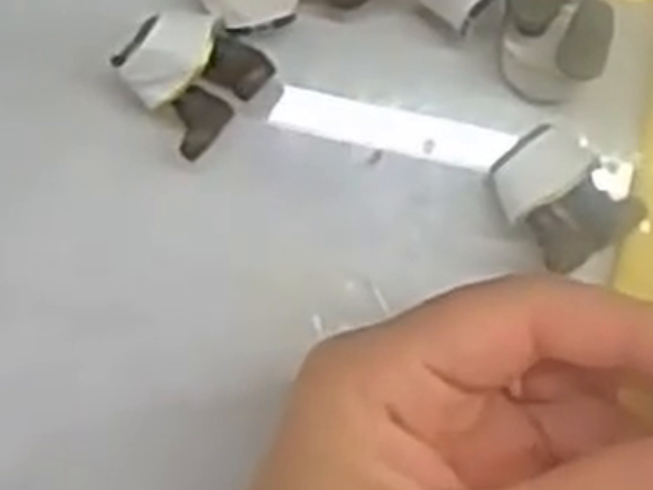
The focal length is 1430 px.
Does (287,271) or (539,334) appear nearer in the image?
(539,334)

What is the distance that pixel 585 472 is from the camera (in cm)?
24.3

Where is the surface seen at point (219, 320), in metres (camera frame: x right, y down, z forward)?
(-0.022, 0.016, 0.307)

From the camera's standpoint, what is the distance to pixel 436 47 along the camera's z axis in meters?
0.312

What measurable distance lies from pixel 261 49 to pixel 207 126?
0.020 meters

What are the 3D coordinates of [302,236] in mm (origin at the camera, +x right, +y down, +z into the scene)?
(-5, -2, 308)

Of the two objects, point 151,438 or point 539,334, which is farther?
point 151,438

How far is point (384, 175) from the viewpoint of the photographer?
0.308 m

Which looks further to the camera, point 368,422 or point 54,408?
point 54,408

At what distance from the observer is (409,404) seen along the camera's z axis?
253 mm

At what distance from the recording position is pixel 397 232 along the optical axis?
1.013 feet

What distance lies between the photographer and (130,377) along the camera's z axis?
0.306 metres

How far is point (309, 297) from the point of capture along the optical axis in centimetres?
30.8

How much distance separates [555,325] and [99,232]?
0.343 ft

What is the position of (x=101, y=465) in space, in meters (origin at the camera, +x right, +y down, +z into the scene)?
(-0.047, 0.046, 0.306)

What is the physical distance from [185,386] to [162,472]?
0.060ft

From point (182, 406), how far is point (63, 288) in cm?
3.5

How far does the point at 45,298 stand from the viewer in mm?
306

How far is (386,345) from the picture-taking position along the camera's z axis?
10.09 inches

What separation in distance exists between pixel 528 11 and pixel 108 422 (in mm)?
122
